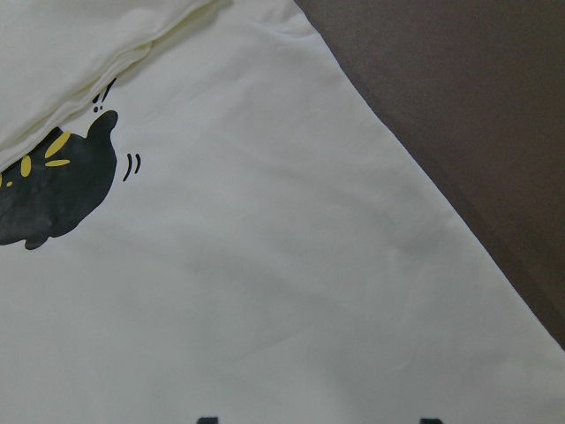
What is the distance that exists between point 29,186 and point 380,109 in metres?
0.270

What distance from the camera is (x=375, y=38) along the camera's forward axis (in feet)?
0.841

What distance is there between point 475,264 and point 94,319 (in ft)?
0.754

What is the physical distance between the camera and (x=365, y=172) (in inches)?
9.19

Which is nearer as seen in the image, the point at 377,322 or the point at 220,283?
the point at 377,322

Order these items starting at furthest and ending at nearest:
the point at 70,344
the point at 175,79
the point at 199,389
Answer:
the point at 175,79 > the point at 70,344 > the point at 199,389

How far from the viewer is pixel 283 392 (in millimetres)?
216

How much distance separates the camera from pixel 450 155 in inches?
8.76

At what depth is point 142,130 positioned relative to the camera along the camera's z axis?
29.5 cm

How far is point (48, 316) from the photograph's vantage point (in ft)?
0.906

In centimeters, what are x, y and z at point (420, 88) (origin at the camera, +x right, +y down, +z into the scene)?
(8.0, -7.1, 23.8)

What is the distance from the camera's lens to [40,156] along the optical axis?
0.323 meters

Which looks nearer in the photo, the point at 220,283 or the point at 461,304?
the point at 461,304

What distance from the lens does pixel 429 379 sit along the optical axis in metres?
0.197

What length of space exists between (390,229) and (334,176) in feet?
0.148

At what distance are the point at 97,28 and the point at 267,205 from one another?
22.0 cm

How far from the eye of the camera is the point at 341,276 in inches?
8.75

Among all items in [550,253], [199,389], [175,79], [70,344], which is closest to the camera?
[550,253]

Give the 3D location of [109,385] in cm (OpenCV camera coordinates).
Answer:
(-10.5, 10.5, 24.5)

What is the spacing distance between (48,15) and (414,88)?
0.330 metres

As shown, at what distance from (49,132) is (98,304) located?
152 millimetres

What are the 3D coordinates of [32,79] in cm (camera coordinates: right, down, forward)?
(-21.5, -11.3, 34.8)

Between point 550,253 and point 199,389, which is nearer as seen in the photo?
point 550,253
